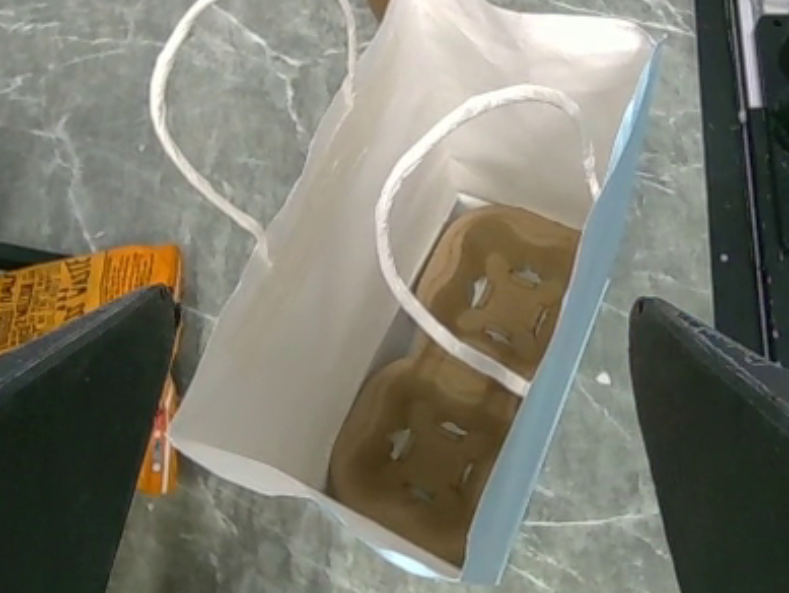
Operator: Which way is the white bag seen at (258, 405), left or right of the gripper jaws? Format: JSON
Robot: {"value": "left"}
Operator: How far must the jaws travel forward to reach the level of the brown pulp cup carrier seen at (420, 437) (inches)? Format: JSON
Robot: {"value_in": 5.2}
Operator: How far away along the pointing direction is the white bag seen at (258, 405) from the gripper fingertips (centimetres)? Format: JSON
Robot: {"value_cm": 6.6}
